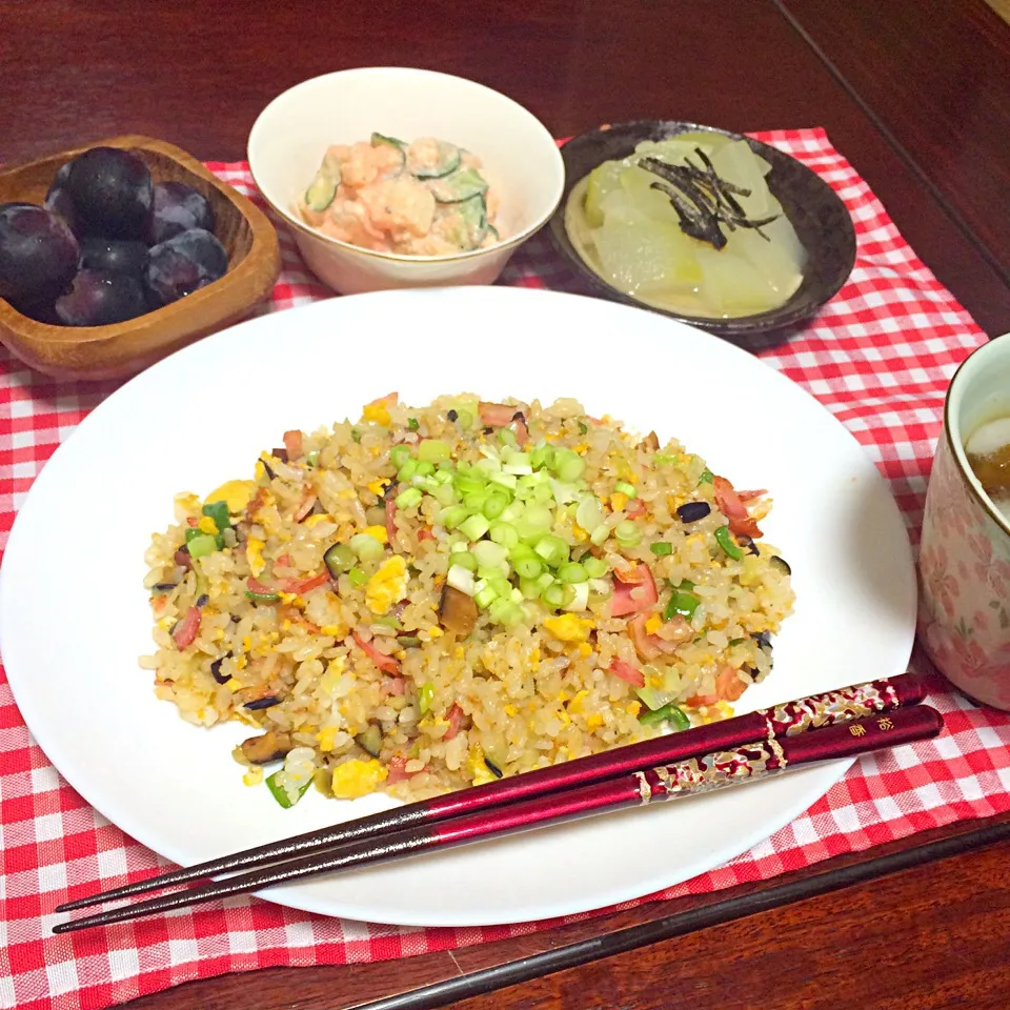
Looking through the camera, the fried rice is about 16.5 inches away.
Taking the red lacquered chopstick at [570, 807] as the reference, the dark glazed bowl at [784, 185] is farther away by 7.1 inches.
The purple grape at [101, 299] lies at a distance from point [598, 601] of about 7.3 inches.
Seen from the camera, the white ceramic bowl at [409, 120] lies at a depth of 21.6 inches.
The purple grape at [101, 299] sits 18.3 inches from the camera.
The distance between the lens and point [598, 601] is 16.8 inches.
